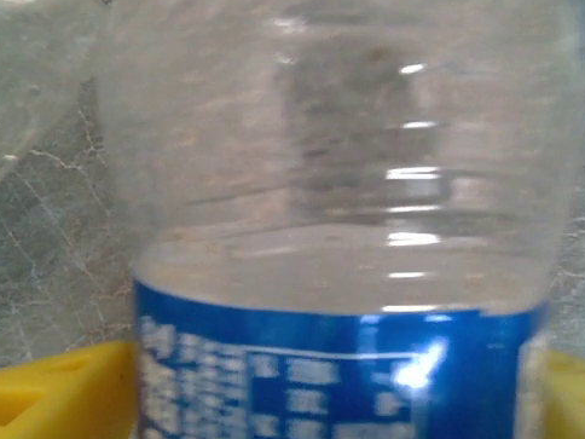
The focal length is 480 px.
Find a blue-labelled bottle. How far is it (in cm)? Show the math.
Location: (346, 82)
Edge pixels: (117, 188), (571, 188)
Span in pixels = 571 − 117 = 454 px
True span ≈ 9.7 cm
Distance = focal length × true span / span in pixels = 480 × 9.7 / 454 = 10.3 cm
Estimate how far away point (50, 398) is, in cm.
7.0
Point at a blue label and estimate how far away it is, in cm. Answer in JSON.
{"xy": [255, 393], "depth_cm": 6.0}
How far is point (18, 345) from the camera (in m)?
0.109
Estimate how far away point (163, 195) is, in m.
0.103
